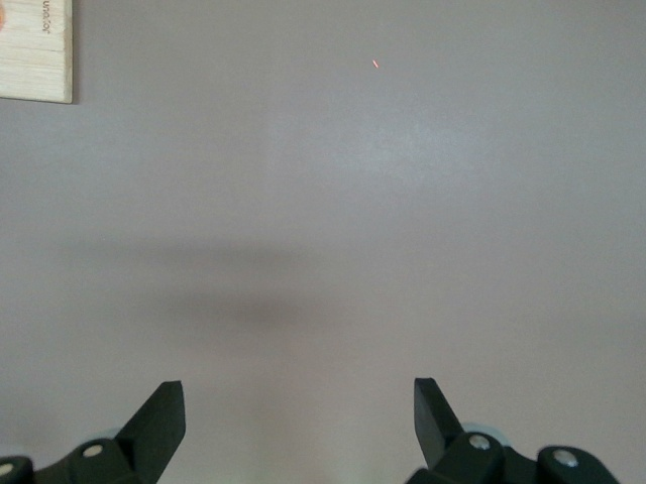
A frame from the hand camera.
Query: What's the depth to pixel x=345, y=157?
Result: 55.2 centimetres
Query: Estimate the camera's range to pixel x=151, y=213.
Result: 56.3 centimetres
Query: What's the depth to pixel x=35, y=114?
Result: 54.2 centimetres
Query: What's the z-distance of pixel x=301, y=92 from the camera?
Result: 54.0 centimetres
Query: Give the depth of pixel x=254, y=450 relative to the camera.
Result: 61.4 centimetres
Query: What's the camera depth reading for pixel x=113, y=401?
Result: 60.3 centimetres
